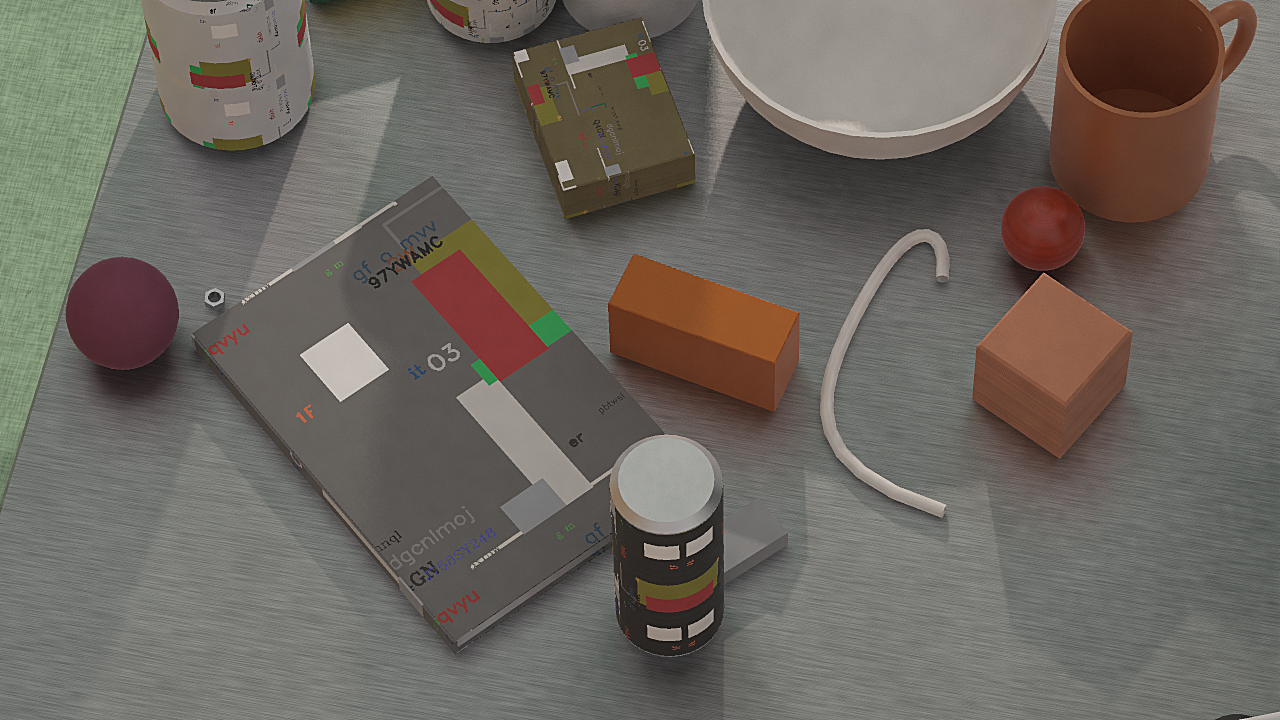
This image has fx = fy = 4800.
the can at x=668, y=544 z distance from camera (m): 2.2
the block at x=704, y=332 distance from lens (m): 2.4
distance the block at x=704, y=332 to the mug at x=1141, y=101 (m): 0.3
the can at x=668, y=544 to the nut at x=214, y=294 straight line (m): 0.3
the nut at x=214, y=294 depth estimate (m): 2.4
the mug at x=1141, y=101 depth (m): 2.5
